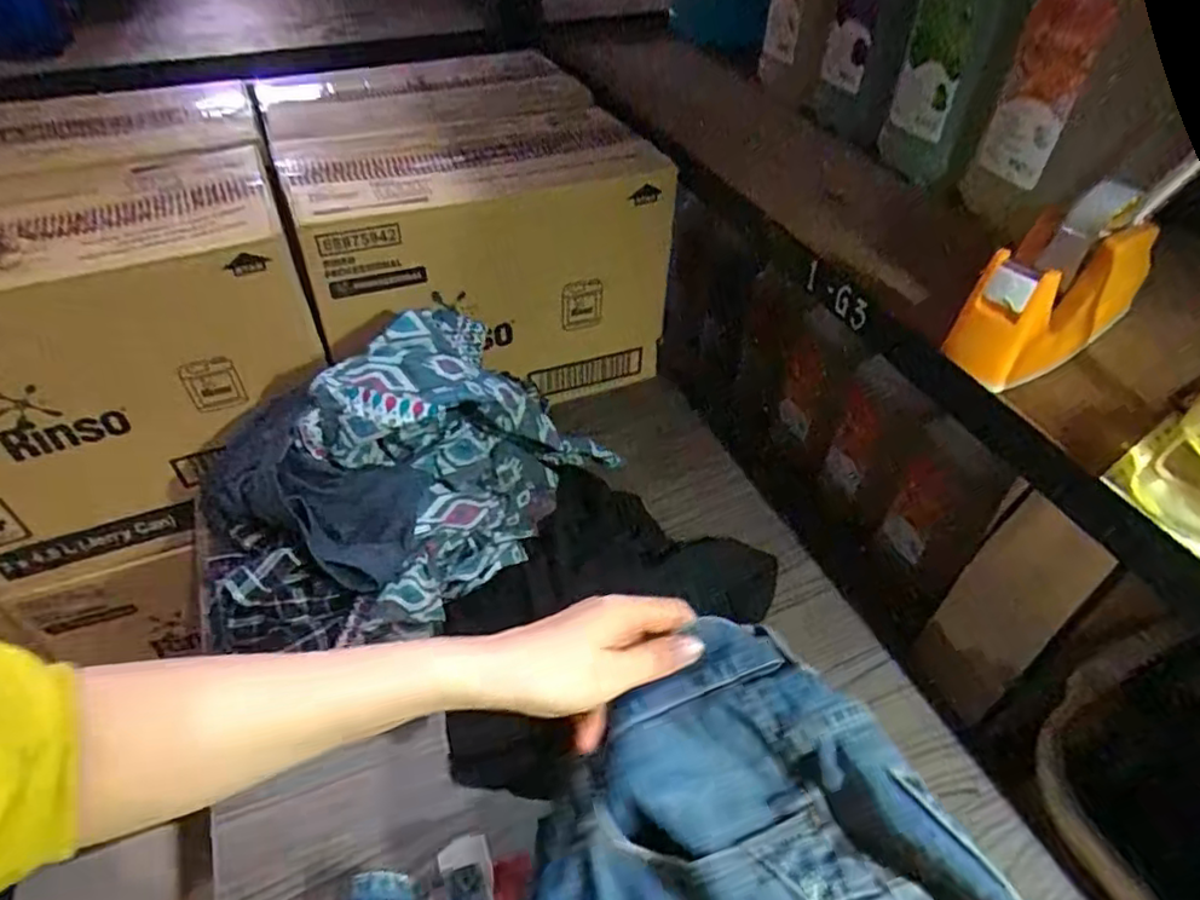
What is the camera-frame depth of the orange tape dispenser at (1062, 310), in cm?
52.2
